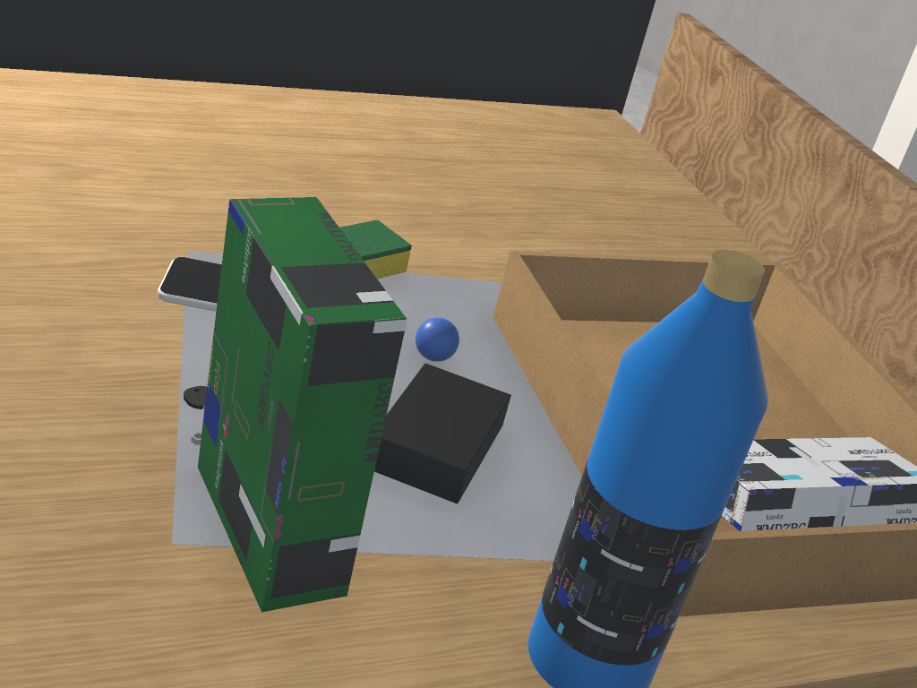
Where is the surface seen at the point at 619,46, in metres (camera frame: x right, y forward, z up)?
(0.226, 1.704, 0.419)

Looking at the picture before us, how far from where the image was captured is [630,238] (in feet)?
4.608

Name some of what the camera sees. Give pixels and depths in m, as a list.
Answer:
- box [822,485]: 0.950 m

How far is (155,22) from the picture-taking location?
1.469 m

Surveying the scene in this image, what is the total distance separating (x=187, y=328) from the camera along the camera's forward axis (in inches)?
41.74

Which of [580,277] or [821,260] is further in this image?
[821,260]

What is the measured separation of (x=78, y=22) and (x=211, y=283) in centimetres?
51.2

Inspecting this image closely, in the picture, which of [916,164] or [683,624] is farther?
[916,164]

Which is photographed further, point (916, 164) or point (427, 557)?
point (916, 164)

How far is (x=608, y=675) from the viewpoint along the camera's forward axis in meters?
0.776

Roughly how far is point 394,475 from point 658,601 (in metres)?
0.268

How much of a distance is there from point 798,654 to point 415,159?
0.799m

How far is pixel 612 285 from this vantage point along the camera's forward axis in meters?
1.197

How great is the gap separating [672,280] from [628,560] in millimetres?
538

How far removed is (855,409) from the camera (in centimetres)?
112.3

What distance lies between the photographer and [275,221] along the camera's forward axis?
30.52 inches

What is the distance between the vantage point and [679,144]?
1.729 m

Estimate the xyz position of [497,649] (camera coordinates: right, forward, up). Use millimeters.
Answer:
(26, 815, -206)
